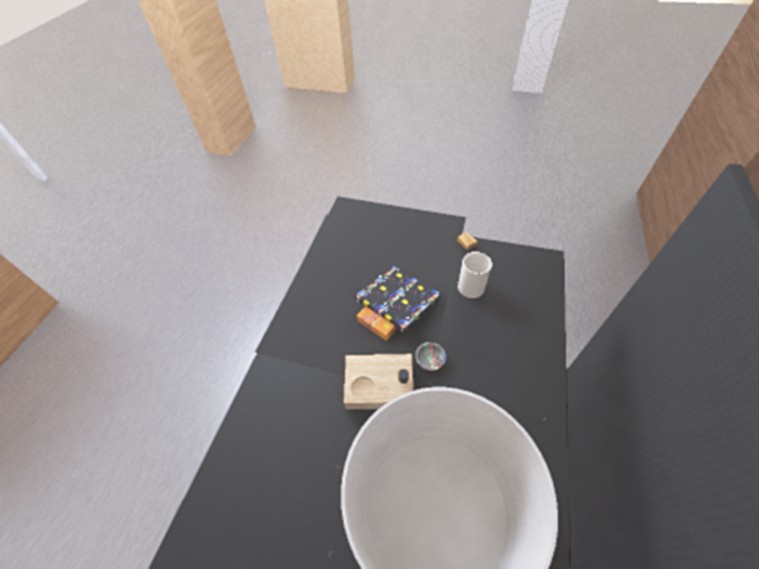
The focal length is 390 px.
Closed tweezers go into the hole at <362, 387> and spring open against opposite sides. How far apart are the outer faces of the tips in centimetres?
4.1
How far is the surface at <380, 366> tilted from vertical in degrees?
90
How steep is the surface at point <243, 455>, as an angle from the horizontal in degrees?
0
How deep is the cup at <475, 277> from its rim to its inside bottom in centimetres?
7.1
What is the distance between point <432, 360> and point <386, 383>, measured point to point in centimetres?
10.2
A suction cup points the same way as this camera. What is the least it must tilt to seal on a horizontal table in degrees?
37
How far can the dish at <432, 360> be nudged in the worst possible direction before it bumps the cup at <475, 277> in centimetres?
13.8
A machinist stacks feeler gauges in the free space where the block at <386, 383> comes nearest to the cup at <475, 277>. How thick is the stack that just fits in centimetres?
18.7
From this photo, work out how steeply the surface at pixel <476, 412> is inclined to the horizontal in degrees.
88
